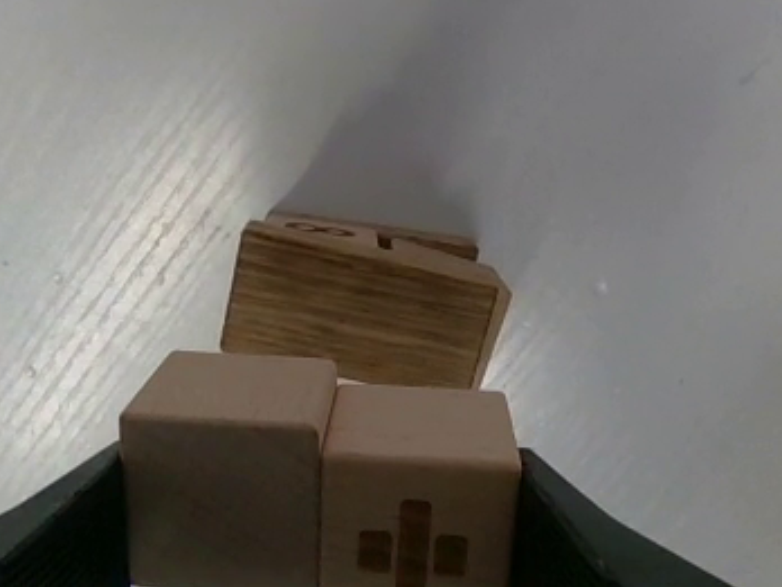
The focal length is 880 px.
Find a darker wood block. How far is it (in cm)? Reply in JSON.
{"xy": [365, 300], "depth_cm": 20.2}
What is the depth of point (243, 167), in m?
0.250
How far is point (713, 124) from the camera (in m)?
0.247
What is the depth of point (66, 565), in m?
0.108
